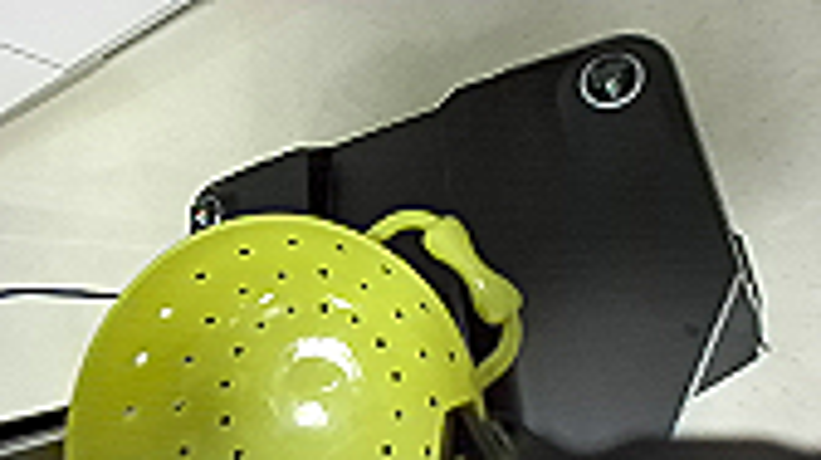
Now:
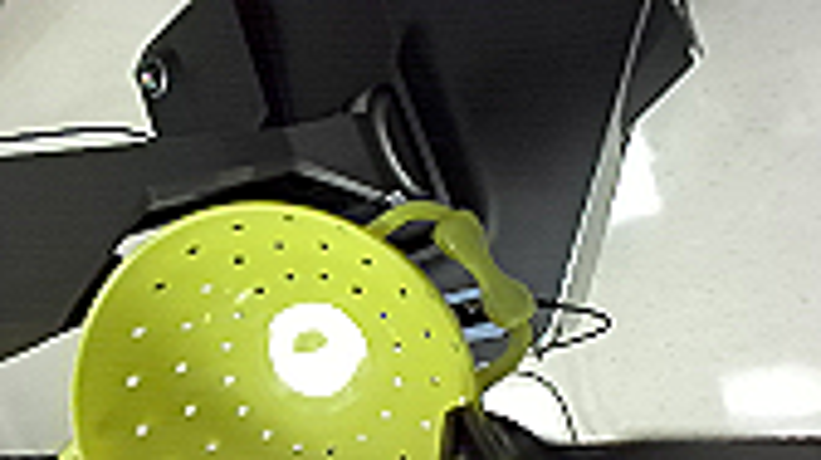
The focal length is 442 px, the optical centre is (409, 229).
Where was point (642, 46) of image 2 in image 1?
[719, 344]
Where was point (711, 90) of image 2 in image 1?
[757, 362]
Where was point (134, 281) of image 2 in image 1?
moved
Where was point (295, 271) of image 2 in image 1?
moved
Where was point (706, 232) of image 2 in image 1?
out of view
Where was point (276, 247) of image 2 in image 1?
moved
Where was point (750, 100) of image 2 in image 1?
[800, 384]
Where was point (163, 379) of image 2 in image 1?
moved
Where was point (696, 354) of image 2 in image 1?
out of view
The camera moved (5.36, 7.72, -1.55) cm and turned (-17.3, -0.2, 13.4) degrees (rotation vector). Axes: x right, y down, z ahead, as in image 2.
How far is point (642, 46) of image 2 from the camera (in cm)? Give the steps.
Same point in image 1: (719, 344)
Lens distortion: small
With the camera's turn undone = (719, 344) rotated by (17.3, 0.2, -13.4) degrees = (722, 135)
Shift in y = 135 - 46 = 89 px
Pixels from centre = 135 - 229 = -94 px
Depth = (focal length * move down - pixels from centre * move ahead) / shift = (442 * 7.72 - (-94) * (-1.55)) / 89 = (3412.24 - 145.7) / 89 = 3266.54 / 89 = 36.7 cm
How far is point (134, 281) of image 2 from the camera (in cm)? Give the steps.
Same point in image 1: it moved, so can't triangulate
Depth by eye ~ 14.0 cm
